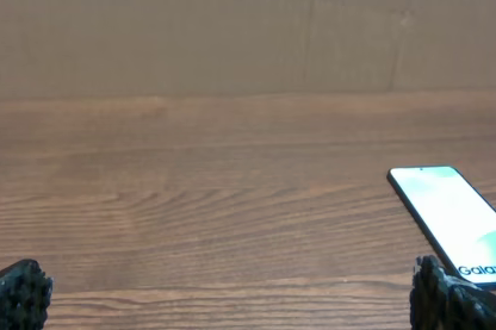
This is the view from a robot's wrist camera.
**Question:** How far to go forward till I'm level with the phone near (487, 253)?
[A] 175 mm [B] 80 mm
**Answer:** A

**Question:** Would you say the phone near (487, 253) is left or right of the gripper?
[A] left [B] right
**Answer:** B

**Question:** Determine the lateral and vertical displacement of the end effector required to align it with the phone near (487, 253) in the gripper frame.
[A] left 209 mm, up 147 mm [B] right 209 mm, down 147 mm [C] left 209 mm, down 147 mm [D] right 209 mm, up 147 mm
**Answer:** B

